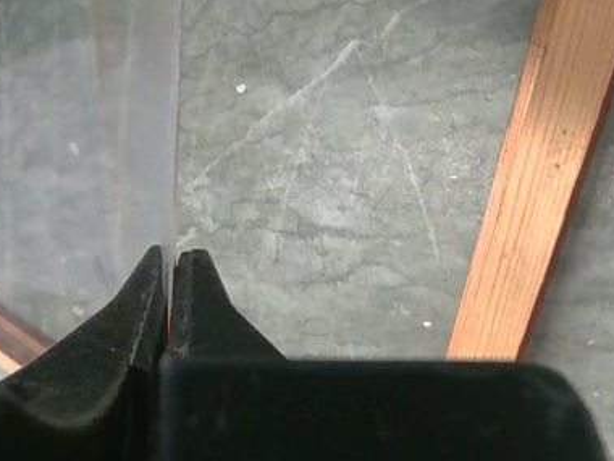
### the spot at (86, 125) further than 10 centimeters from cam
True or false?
True.

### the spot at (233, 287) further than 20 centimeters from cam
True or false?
True.

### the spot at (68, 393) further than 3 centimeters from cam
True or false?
True.

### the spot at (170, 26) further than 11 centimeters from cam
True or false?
True.

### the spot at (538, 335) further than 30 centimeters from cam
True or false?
False.

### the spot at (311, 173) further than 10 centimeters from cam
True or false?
True.

